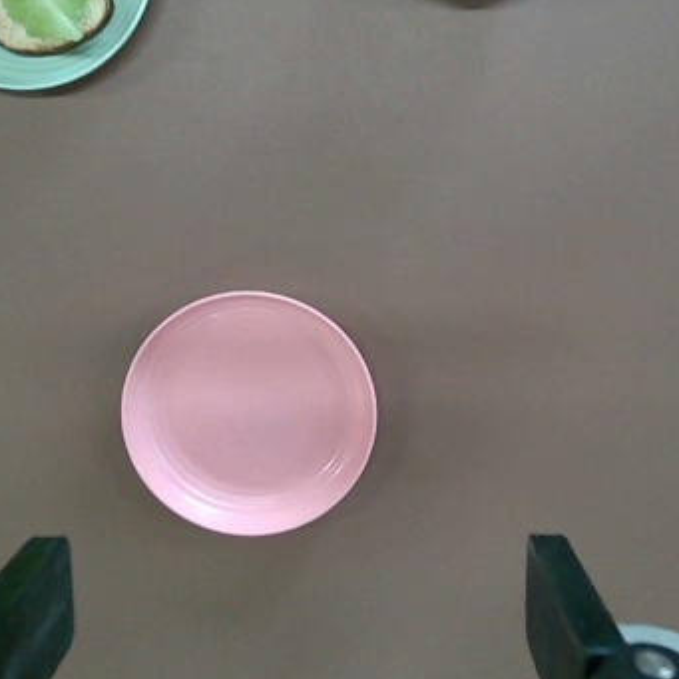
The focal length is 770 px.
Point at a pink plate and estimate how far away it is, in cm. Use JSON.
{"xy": [249, 413], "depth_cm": 62.3}
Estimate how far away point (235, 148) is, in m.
0.59
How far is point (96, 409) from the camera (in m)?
0.62
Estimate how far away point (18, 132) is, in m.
0.59
